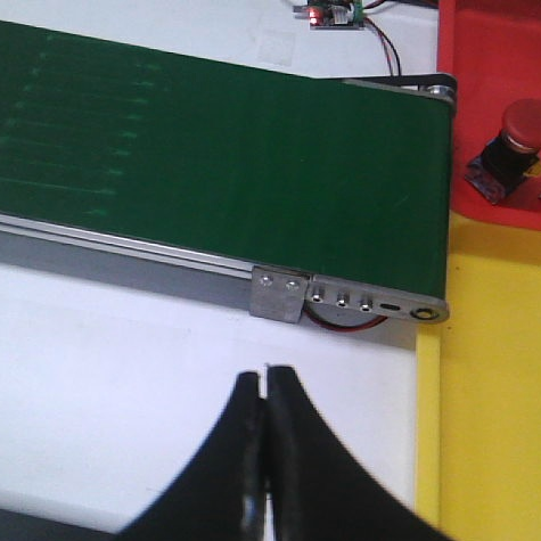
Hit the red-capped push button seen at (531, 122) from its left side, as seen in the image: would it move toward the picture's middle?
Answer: no
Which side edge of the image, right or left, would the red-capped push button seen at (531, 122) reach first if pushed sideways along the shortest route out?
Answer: right
